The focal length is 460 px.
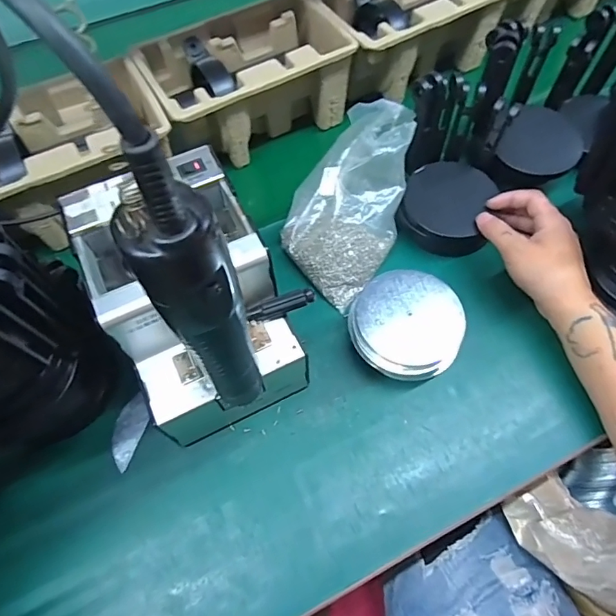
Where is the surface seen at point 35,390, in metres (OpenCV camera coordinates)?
(-0.188, 0.057, 0.316)

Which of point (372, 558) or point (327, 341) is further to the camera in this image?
point (327, 341)

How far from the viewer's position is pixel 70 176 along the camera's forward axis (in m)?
0.441

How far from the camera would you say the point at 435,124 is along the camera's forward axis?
0.460 m

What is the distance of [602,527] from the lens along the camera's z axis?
0.473 m

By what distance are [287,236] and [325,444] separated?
221 mm

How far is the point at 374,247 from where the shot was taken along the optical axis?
0.480 meters

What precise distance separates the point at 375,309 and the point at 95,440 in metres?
0.275

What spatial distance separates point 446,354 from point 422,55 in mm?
407

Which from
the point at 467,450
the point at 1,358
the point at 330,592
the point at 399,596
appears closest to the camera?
the point at 1,358

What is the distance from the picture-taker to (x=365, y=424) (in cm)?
40.8

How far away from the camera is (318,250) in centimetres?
47.0

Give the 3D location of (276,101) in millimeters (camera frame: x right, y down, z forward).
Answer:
(-37, -243, 539)

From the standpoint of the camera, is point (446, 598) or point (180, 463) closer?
point (180, 463)

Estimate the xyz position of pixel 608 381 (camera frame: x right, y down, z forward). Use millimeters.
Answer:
(250, 61, 380)

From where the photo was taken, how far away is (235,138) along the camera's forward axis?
528mm

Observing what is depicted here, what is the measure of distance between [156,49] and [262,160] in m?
0.169

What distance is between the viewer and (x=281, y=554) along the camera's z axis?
362mm

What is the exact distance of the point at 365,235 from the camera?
0.481 meters

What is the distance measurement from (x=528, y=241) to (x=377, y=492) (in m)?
0.261

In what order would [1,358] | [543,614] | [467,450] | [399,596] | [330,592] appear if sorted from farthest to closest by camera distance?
[399,596] → [543,614] → [467,450] → [330,592] → [1,358]

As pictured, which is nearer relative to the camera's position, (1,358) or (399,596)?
(1,358)

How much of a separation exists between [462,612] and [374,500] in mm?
202
